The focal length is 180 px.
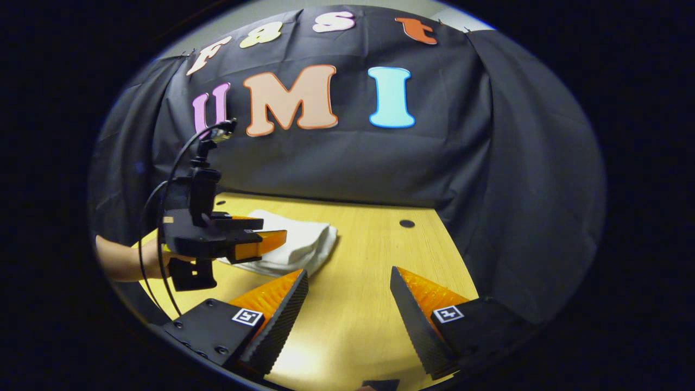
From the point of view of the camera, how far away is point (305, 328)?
0.220 meters

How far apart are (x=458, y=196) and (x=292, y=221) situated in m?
0.618

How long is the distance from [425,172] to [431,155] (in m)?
0.078

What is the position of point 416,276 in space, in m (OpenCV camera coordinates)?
(0.056, 0.072, 0.122)

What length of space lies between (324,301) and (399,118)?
646 mm

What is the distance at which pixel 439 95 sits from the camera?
1.514ft

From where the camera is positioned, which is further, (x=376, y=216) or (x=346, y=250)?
(x=376, y=216)

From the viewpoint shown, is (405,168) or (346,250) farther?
(405,168)

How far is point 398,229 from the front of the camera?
1.741 ft

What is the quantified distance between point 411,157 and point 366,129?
19.4cm

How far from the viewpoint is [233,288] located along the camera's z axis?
0.286 metres

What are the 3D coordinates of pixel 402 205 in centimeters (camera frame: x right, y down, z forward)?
(22.1, 2.7, 68.7)

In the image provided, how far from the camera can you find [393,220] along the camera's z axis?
1.928ft

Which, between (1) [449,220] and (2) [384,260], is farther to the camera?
(1) [449,220]

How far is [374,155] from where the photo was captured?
599mm

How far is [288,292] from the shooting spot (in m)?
0.104

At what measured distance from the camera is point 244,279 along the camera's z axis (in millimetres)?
315
